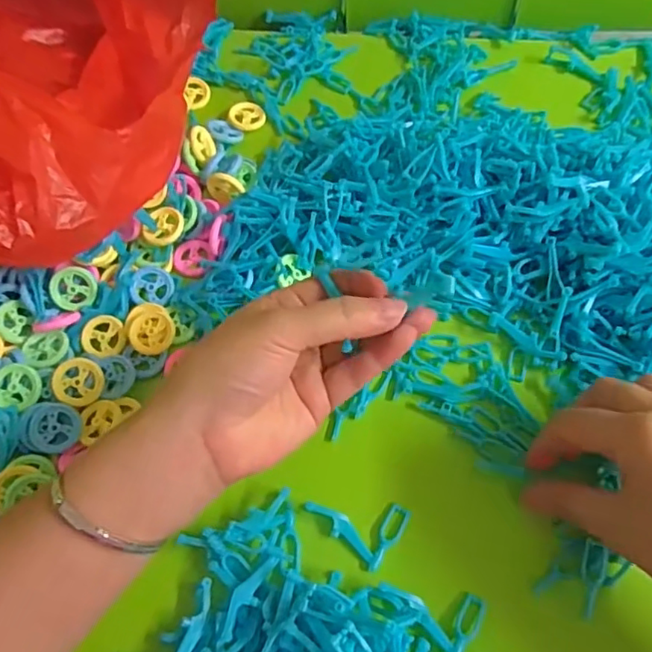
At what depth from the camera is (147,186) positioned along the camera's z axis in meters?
0.364

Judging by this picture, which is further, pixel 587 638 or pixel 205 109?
pixel 205 109

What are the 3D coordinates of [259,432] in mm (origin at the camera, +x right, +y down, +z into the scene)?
(-31, 49, 264)

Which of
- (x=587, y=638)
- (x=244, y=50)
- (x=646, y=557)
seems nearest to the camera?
(x=646, y=557)

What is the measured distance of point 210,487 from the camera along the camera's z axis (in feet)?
0.848

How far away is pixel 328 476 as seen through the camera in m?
0.340

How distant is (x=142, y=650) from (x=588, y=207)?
0.368m

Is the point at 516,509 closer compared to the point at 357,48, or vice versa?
the point at 516,509

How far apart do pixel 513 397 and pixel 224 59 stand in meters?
0.370

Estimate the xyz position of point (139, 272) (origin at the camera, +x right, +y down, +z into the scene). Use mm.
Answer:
(-127, -36, 392)

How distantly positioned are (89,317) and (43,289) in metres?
0.033

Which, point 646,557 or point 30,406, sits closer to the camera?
point 646,557

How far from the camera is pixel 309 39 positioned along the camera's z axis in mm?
491

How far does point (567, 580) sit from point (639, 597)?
34mm

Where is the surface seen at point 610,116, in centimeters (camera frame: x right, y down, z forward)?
(21.6, -16.0, 44.0)

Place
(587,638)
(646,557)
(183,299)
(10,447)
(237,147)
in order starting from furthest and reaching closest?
(237,147)
(183,299)
(10,447)
(587,638)
(646,557)

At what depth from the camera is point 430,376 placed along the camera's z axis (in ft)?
1.190

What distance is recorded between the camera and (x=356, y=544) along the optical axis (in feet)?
1.029

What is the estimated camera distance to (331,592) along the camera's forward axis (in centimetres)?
28.5

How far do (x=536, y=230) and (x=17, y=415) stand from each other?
0.342 metres

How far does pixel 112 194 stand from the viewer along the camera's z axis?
335 millimetres

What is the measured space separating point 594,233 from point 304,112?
24.4 cm

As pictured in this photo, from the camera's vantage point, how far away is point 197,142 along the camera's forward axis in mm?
430
